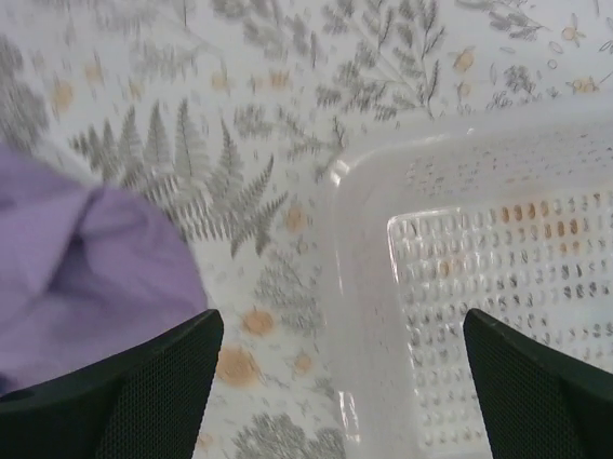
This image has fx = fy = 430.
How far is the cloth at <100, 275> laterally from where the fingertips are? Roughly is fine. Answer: left by 17 cm
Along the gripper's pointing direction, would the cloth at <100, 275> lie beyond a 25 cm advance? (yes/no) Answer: no
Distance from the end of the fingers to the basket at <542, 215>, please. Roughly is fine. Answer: 22 cm
